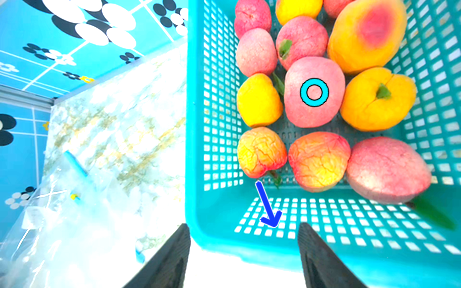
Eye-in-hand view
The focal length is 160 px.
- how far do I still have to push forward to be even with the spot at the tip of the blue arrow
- roughly 4.2 centimeters
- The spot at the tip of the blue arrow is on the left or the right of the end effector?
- right
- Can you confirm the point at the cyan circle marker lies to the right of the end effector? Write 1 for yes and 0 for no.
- 1
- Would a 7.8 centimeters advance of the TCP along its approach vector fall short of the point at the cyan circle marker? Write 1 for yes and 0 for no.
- 1
